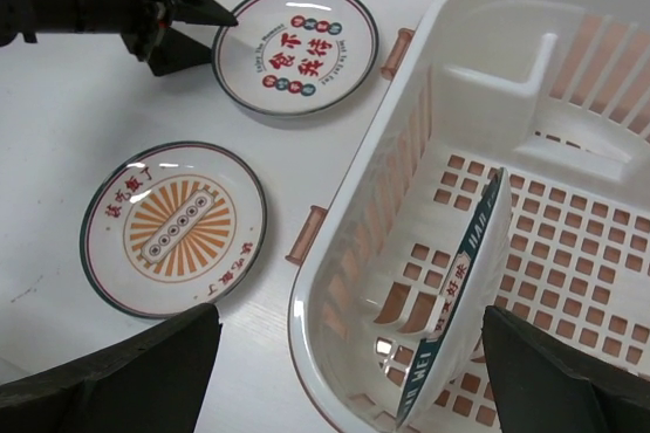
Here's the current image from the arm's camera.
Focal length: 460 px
the pink dish rack at pixel (x=589, y=26) left-right relation to gripper - right
the pink dish rack at pixel (x=589, y=26) offset from the gripper tips along pointing direction - 0.33 m
